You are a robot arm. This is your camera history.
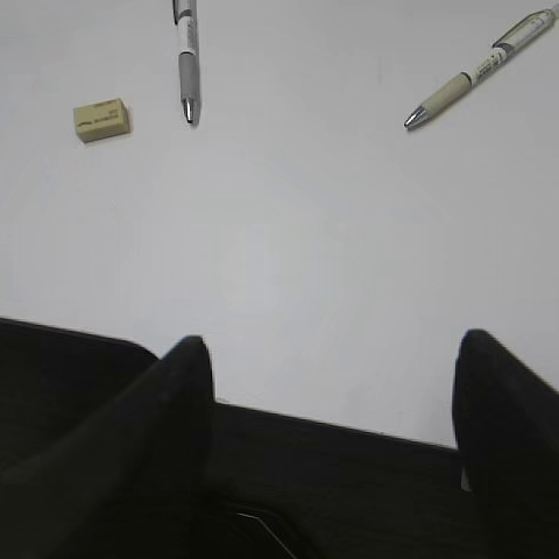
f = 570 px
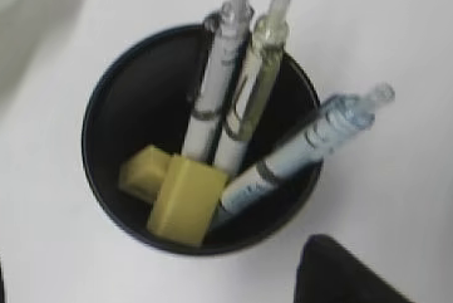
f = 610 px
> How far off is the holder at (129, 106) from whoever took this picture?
Roughly 24.6 centimetres.
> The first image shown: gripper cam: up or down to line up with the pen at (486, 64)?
Up.
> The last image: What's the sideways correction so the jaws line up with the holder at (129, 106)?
Left: 0.6 centimetres.
